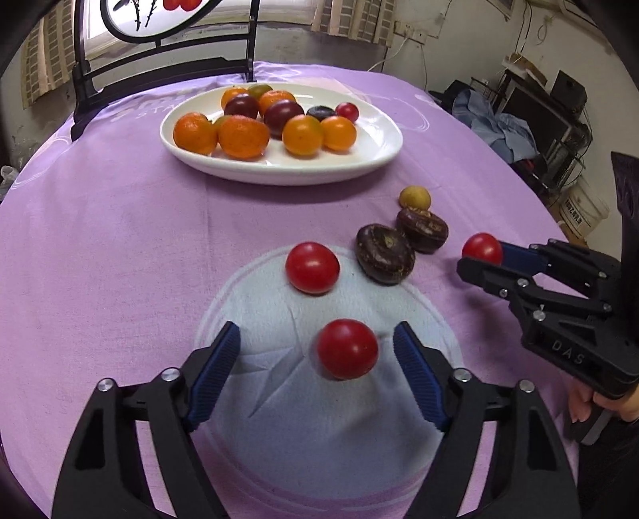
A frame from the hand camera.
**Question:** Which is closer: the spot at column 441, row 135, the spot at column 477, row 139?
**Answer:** The spot at column 441, row 135

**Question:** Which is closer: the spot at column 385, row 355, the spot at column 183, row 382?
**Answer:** The spot at column 183, row 382

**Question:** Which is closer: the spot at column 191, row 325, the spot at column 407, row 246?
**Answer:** The spot at column 191, row 325

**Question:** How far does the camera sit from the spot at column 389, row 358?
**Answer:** Roughly 12.7 cm

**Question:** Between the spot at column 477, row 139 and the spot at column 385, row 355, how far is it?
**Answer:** Roughly 49.2 cm

